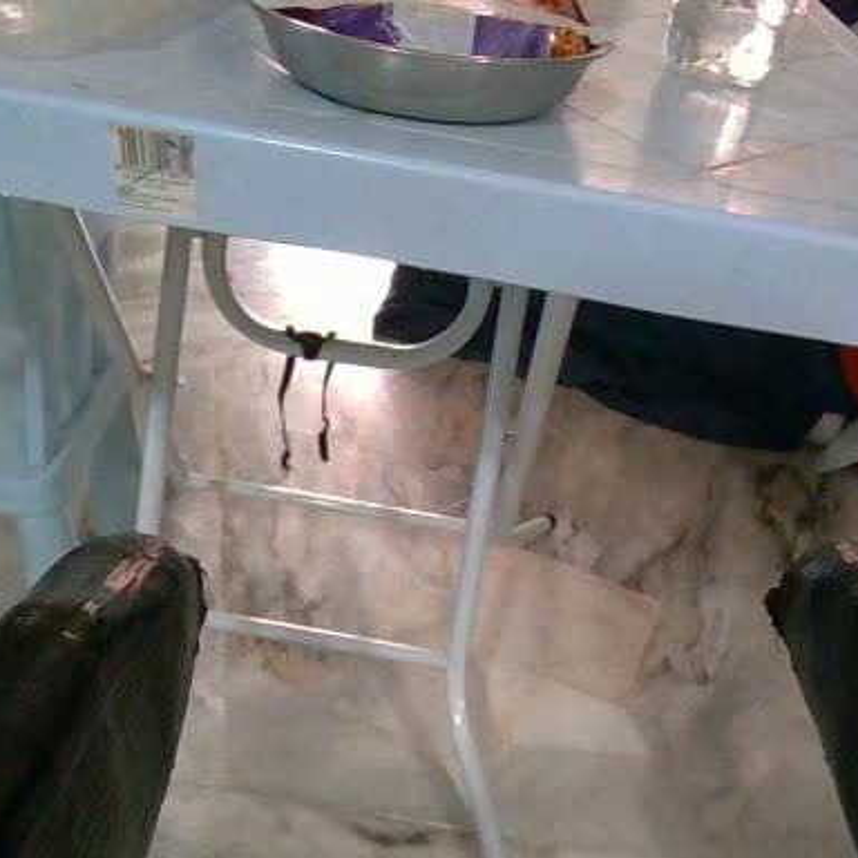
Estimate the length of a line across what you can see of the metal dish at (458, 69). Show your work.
Physical size ≈ 12.6 cm
Edges: (276, 55), (576, 79)
Apparent size = √((576 - 276)² + (79 - 55)²) = 301 px
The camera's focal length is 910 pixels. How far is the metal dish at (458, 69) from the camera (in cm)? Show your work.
Depth = focal length × physical size / apparent size = 910 × 12.6 / 301 = 38.1 cm
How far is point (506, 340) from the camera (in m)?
0.85
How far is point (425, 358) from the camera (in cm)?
86.1
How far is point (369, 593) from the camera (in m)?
1.19
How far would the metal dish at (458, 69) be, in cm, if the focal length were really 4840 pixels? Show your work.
Depth = focal length × physical size / apparent size = 4840 × 12.6 / 301 = 202.6 cm
